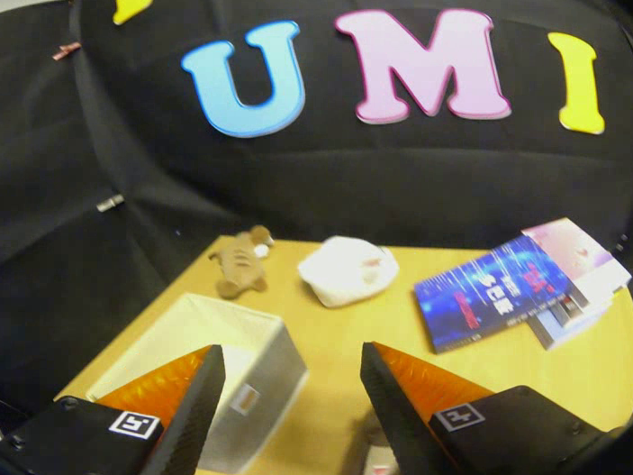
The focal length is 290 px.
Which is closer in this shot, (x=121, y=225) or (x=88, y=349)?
(x=88, y=349)

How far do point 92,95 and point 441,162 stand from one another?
4.044 ft

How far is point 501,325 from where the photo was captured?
1.284 ft

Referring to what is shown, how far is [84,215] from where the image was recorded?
0.826 metres

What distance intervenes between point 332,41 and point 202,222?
0.808 m

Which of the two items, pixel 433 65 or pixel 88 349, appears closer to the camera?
pixel 433 65

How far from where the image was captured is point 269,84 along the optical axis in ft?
2.115

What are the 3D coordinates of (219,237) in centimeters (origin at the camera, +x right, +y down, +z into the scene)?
(-34.7, 0.1, 101.6)

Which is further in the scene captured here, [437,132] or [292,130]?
[292,130]

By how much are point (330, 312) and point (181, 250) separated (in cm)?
80.5

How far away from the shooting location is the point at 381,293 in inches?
23.78

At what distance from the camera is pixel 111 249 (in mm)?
926

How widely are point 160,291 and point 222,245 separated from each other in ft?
1.472

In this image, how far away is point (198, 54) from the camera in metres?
0.627

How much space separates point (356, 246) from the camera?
0.571m

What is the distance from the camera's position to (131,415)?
65 millimetres

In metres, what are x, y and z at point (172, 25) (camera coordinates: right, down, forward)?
(-0.416, -0.732, 0.581)

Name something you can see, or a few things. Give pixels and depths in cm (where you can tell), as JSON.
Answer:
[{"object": "blue book", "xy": [490, 292], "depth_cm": 44.8}, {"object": "yellow table", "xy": [519, 371], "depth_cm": 34.4}, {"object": "white fabric storage box", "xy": [248, 362]}, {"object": "brown plush toy", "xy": [241, 261], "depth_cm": 69.9}, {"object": "grey shoe", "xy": [370, 470]}]
